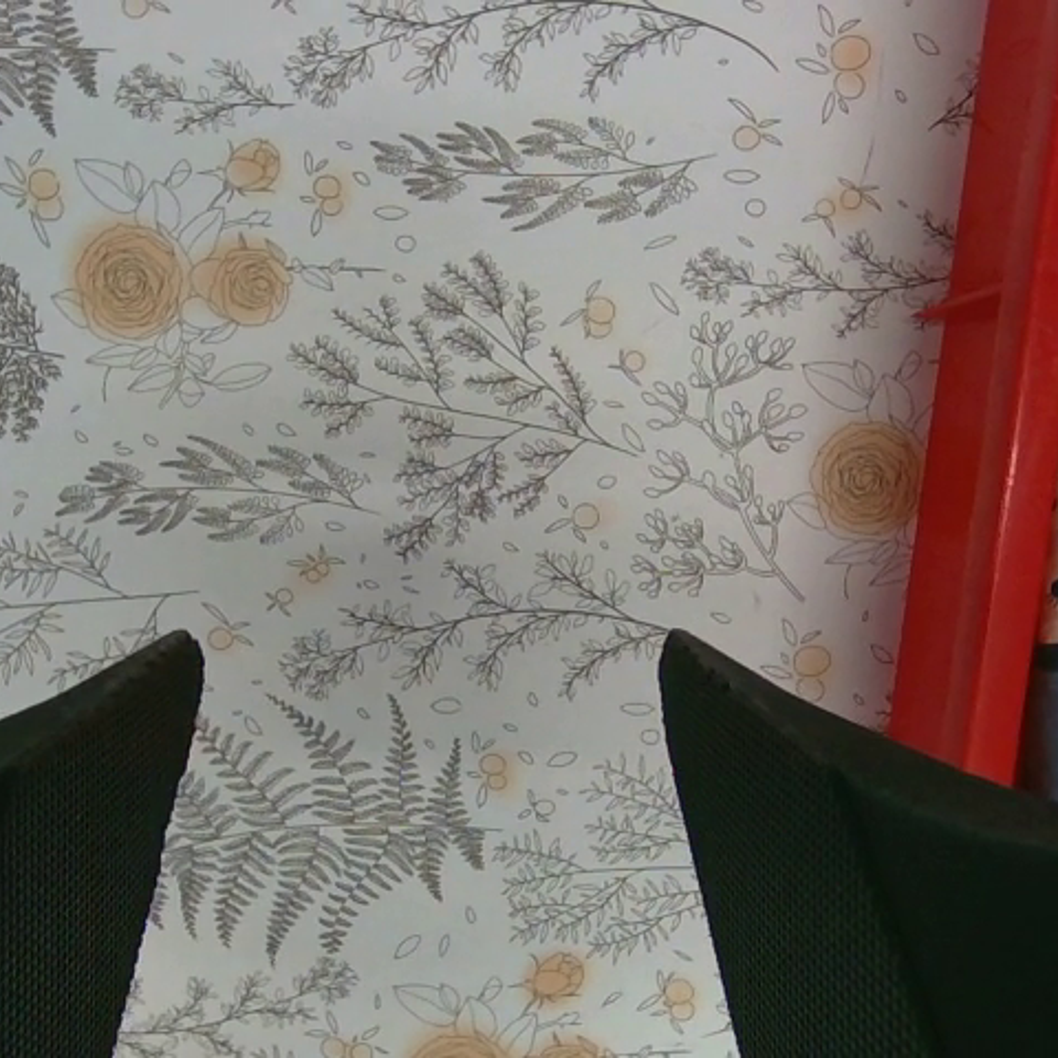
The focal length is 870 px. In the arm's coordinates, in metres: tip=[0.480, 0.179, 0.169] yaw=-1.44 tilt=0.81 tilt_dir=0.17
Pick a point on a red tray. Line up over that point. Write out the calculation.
Red tray: pixel (1054, 54)
Spot straight below the gripper: (453, 565)
Offset right in the image ≈ 0.150 m
Offset up in the image ≈ 0.134 m
Image right, in the arm's axes = (cos(yaw), sin(yaw)) = (cos(-1.44), sin(-1.44)) = (0.130, -0.991)
Image up, in the arm's axes = (-sin(yaw), cos(yaw)) = (0.991, 0.130)
Move = offset right * image right + offset up * image up = 0.150 * (0.130, -0.991) + 0.134 * (0.991, 0.130) = (0.152, -0.131) m
Goal = tip + move = (0.480, 0.179) + (0.152, -0.131) = (0.632, 0.048) m
Length of the move = sqrt(0.152^2 + (-0.131)^2) = 0.201 m
Lined up already (within 0.02 m)? 0.201 >= 0.02, so no
